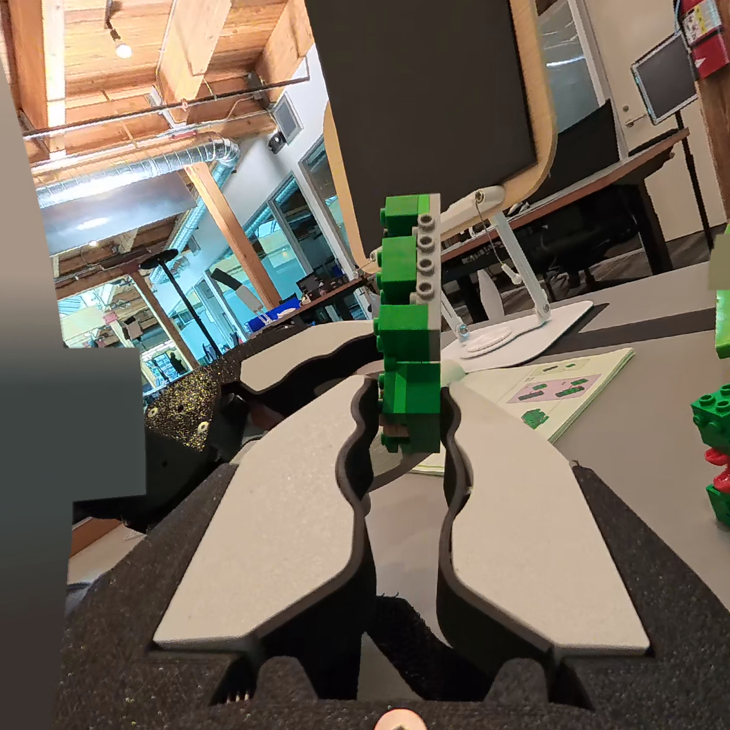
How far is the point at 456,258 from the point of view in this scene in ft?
7.698

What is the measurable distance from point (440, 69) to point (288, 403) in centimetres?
43.8

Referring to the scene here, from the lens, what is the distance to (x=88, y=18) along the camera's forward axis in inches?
164.06

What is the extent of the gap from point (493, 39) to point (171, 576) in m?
0.518

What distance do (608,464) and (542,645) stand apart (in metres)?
0.221

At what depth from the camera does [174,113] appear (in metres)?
5.431

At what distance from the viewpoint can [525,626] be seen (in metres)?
0.059

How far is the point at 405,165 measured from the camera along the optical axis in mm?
570

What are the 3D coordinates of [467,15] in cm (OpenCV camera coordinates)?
(9.9, -31.8, 46.8)

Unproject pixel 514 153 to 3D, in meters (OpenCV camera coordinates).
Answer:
(0.143, -0.191, 0.446)

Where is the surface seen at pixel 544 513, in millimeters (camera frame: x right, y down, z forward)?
(32, 27, 77)

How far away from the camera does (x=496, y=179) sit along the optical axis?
0.466 meters

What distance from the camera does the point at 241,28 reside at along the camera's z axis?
519.2 centimetres

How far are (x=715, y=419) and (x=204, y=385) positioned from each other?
21.3cm

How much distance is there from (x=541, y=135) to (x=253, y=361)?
35.3 cm

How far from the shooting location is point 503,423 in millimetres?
104

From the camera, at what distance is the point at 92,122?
441.7cm
